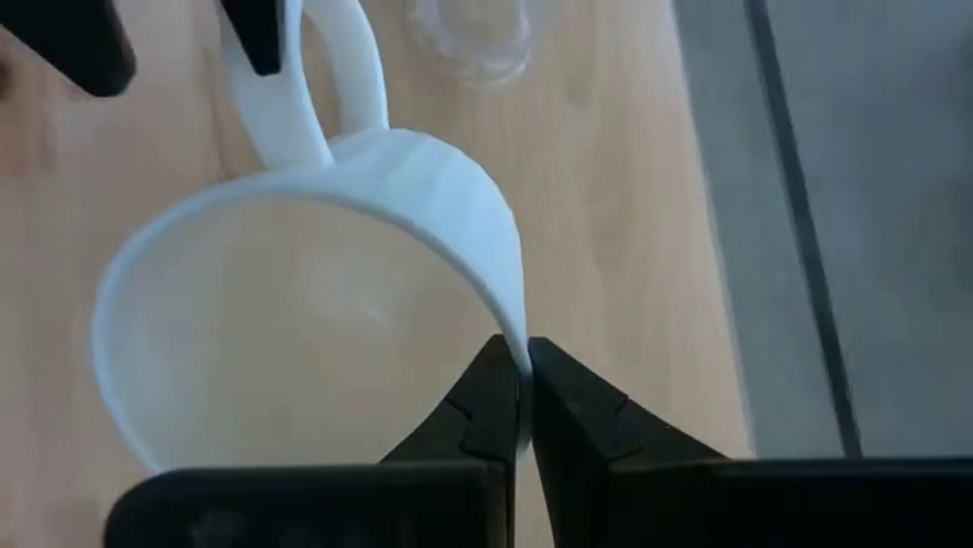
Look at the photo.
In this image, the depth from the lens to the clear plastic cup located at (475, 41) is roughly 25.6 centimetres.
